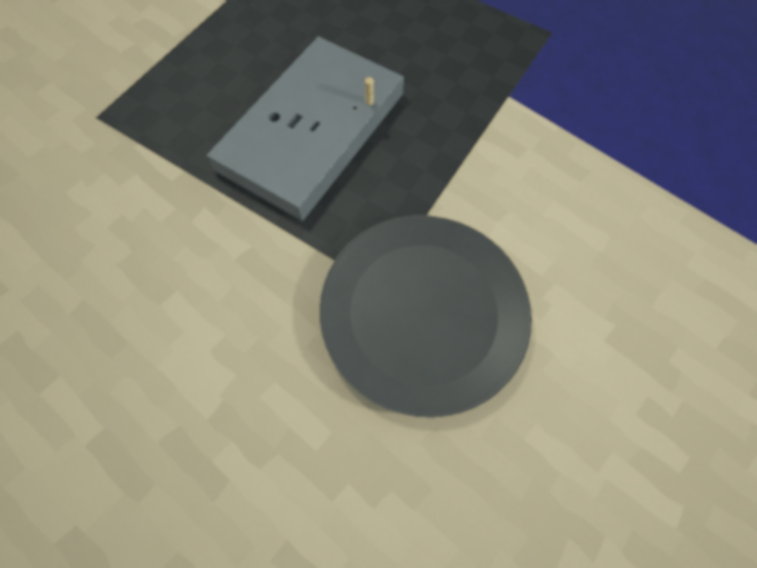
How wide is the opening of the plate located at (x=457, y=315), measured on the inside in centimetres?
17.8

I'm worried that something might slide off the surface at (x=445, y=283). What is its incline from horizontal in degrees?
0

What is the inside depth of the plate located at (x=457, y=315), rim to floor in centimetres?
1.0

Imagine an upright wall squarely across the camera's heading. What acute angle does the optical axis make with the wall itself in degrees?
22

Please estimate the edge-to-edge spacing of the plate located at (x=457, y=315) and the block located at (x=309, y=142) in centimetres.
5.4

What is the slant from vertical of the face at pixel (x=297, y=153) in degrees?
90

